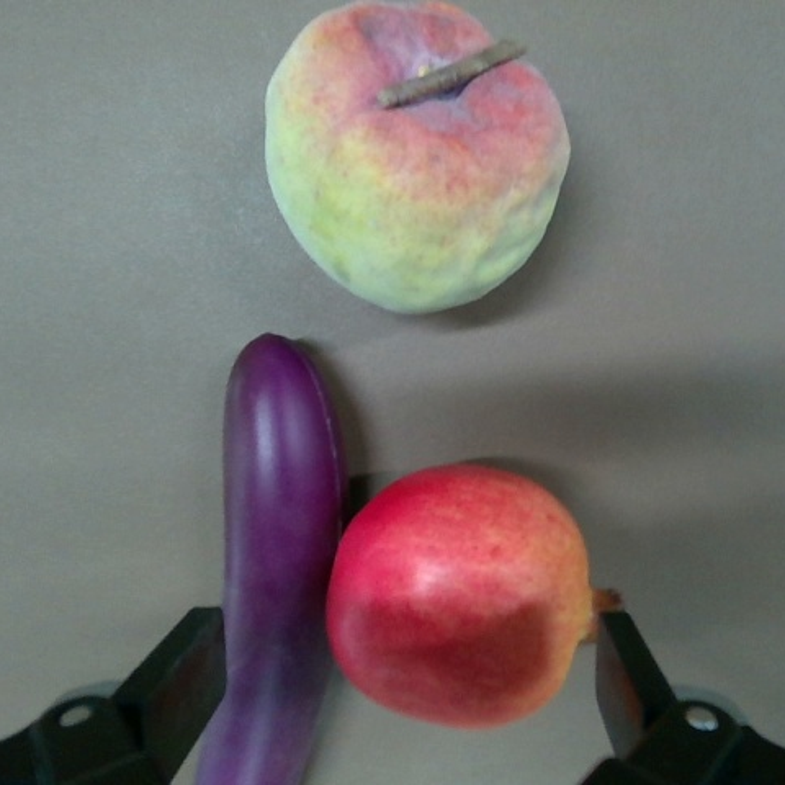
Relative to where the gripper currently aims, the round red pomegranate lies 1 cm to the right and 1 cm up.
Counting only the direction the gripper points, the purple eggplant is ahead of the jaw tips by 3 cm.
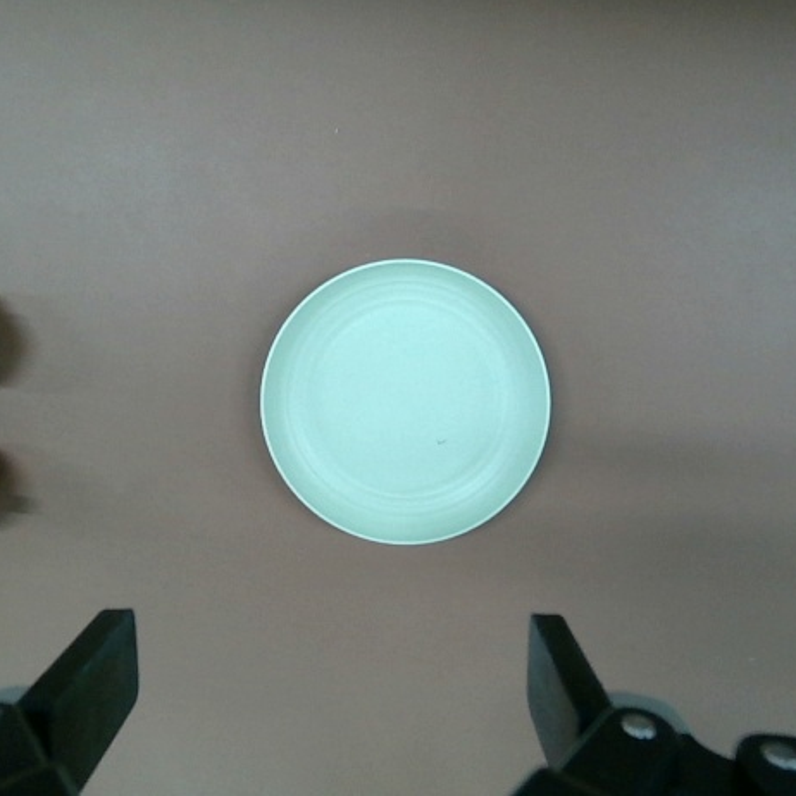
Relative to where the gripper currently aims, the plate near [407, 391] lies 3 cm to the right and 1 cm up.
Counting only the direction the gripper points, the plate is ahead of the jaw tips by 38 cm.
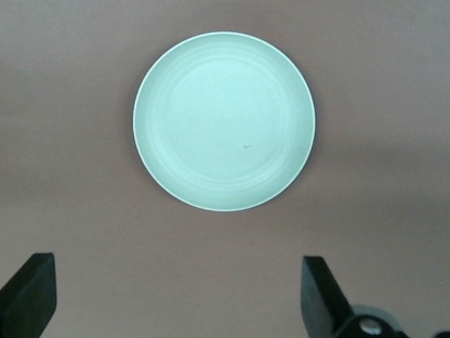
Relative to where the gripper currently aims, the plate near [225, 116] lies 3 cm to the right and 1 cm up.
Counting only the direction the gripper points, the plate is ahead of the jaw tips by 38 cm.
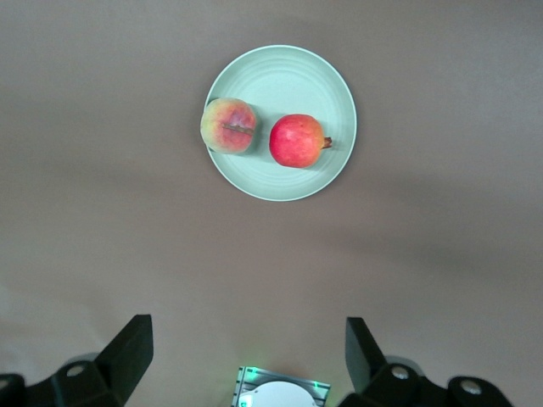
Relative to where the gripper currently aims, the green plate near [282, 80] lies 3 cm to the right and 21 cm up.
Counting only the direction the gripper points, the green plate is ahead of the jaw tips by 35 cm.
